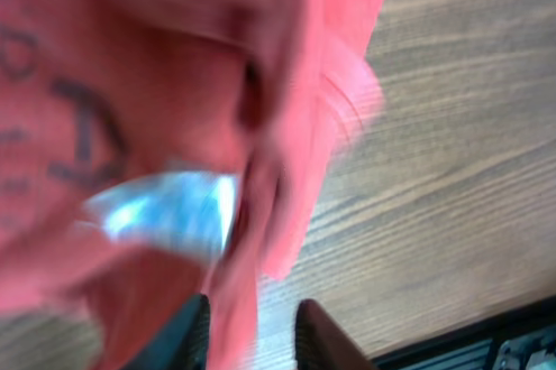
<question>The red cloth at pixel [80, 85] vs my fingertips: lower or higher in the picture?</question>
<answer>Higher</answer>
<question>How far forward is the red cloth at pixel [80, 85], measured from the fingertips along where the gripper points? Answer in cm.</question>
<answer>About 10.5 centimetres</answer>
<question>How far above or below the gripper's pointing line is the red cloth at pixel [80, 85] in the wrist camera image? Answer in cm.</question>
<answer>Up: 3.8 centimetres</answer>
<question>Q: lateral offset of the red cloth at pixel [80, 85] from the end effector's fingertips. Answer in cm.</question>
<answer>Left: 8.3 centimetres</answer>
